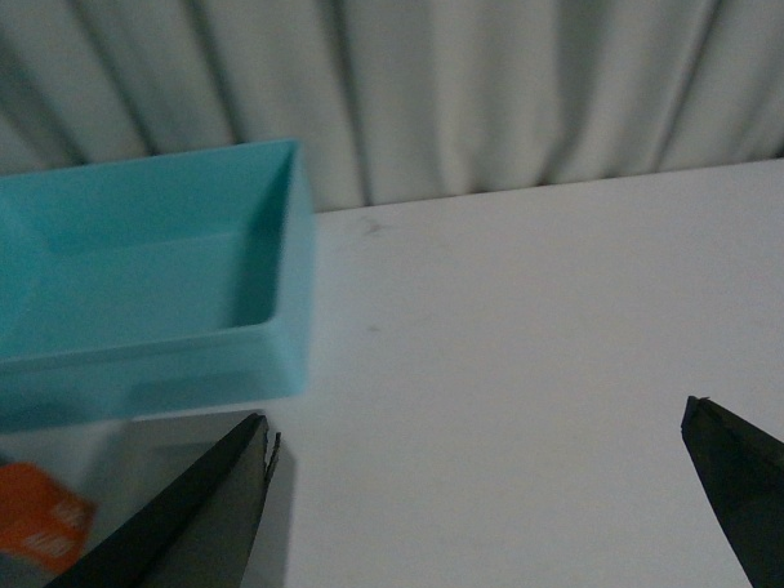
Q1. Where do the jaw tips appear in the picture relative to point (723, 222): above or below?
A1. In the picture, the jaw tips are below point (723, 222).

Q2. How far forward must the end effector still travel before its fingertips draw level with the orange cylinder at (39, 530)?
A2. Looks like 115 millimetres.

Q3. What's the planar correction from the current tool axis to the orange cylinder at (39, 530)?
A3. You'd move 228 millimetres to the left and 196 millimetres down.

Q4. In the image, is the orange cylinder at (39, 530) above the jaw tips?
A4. No.

